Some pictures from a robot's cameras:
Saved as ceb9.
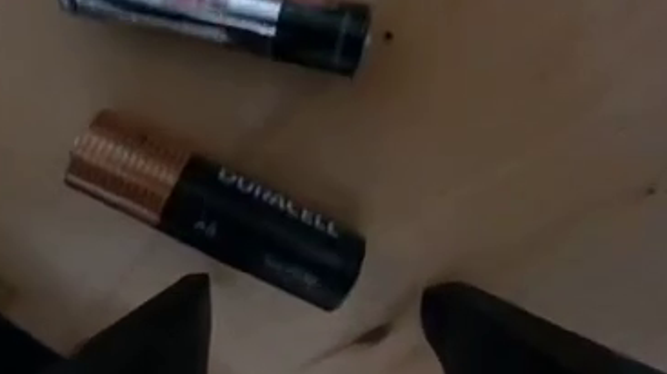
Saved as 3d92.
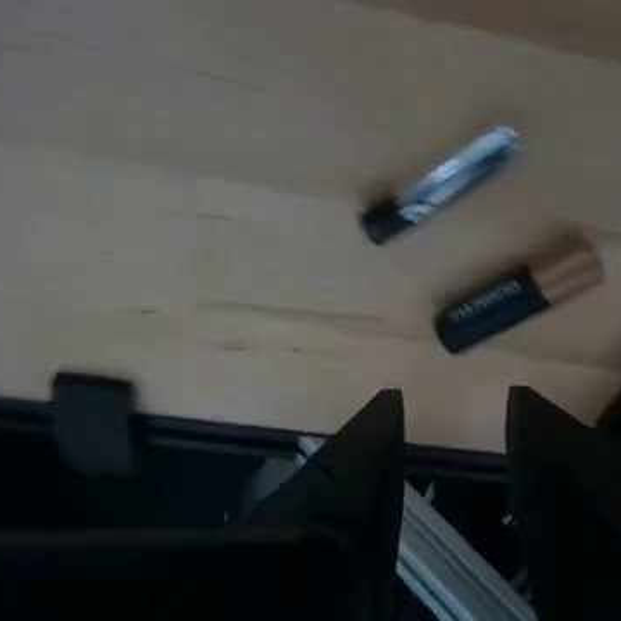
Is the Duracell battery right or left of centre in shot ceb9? left
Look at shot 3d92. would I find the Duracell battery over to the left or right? right
